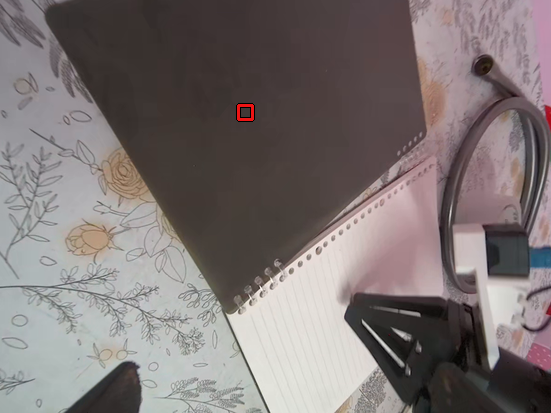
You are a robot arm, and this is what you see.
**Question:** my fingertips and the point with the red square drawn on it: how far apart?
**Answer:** Close to 15.6 cm.

